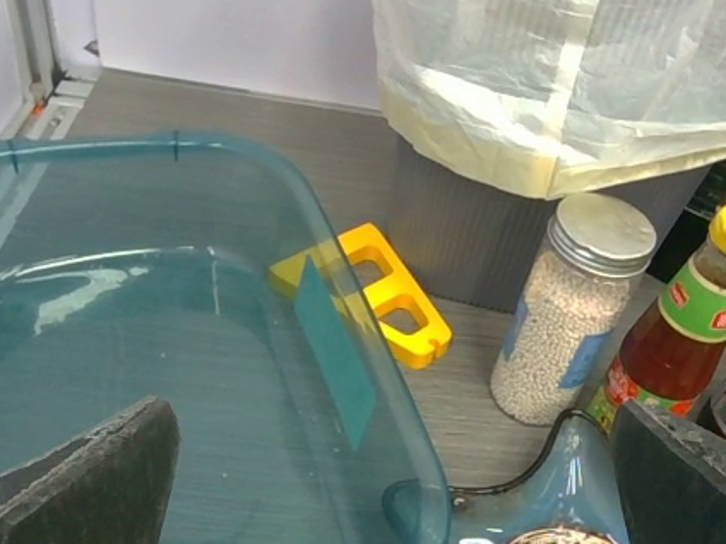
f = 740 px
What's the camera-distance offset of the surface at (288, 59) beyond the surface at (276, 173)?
8.6 in

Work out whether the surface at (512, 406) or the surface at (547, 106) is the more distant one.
the surface at (512, 406)

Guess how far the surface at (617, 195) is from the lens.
18.0 in

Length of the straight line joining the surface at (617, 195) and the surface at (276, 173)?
8.7 in

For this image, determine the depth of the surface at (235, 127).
26.7 in

